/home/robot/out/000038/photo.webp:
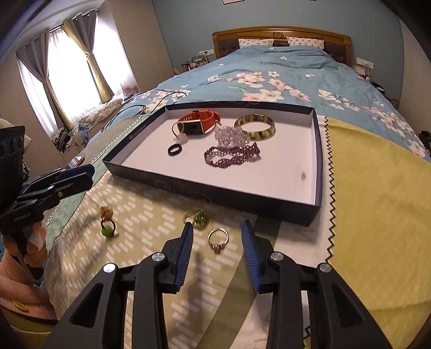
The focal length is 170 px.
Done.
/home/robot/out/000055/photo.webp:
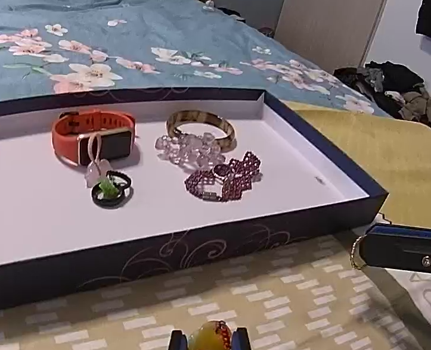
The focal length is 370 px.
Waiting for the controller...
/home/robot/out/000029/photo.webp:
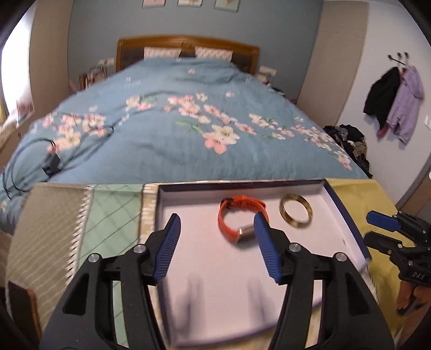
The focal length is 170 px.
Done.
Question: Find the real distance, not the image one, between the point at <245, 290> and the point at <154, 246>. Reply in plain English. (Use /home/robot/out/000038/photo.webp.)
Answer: 9.5 centimetres or so.

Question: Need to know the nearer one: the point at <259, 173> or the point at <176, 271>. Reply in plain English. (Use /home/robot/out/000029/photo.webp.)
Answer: The point at <176, 271> sits closer.

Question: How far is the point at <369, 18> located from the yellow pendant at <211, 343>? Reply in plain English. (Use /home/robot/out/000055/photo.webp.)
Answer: Roughly 224.6 centimetres.

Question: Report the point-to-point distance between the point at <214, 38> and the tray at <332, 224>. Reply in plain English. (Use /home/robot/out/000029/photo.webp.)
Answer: About 223.8 centimetres.

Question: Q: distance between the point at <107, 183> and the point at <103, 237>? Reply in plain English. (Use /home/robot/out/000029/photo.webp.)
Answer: Looks like 17.6 centimetres.

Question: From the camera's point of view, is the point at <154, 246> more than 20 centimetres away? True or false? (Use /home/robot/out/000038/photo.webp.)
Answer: False.

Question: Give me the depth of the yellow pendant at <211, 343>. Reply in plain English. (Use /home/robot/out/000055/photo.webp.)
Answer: Roughly 11.4 centimetres.

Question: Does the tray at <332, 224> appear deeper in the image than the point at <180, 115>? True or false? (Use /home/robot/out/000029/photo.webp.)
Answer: False.

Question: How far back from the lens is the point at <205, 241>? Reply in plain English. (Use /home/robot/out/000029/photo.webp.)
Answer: Estimated at 18.5 centimetres.

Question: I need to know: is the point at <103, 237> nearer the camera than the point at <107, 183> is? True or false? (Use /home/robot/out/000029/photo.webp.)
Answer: True.

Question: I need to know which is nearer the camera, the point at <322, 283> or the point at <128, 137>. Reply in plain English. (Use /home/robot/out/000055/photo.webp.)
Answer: The point at <322, 283> is closest.

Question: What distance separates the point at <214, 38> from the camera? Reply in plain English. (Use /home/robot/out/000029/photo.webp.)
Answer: Roughly 155.5 centimetres.

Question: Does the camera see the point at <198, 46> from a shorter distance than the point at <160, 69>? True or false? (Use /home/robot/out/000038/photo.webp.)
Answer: True.

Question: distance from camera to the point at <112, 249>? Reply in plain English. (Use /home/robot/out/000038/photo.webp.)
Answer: Roughly 15.1 centimetres.

